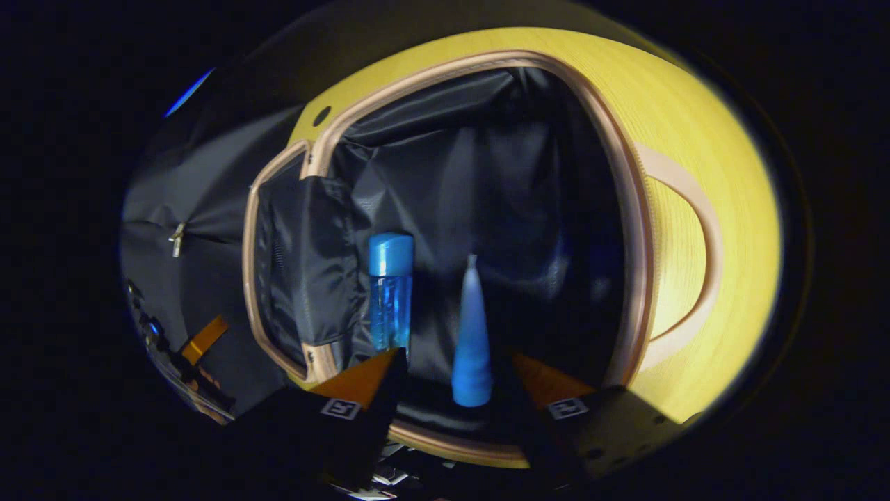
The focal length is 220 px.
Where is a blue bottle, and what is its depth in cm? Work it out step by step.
Pixel: (391, 256)
Edges: (370, 292), (411, 292)
Span in pixels = 411 - 370 = 41 px
Actual span ≈ 3.4 cm
Distance from the camera = focal length * actual span / span in pixels = 220 * 3.4 / 41 = 18.2 cm
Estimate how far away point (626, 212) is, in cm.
7.5
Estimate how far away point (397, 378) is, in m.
0.117
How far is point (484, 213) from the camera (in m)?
0.167
